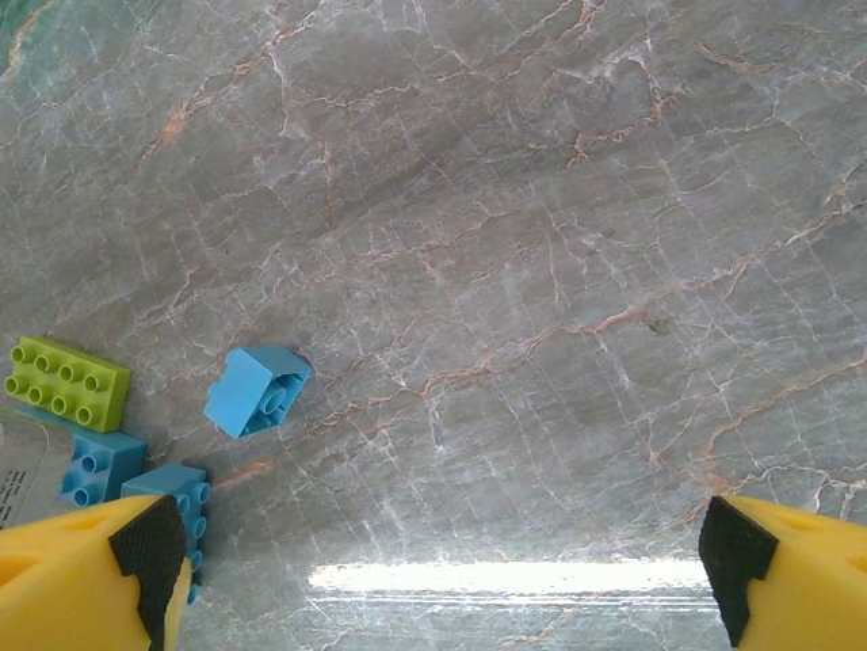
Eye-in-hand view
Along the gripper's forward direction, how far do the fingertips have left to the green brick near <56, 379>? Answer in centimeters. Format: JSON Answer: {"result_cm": 15.4}
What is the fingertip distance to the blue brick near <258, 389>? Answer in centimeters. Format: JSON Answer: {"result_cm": 13.4}
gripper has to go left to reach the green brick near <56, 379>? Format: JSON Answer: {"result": true}
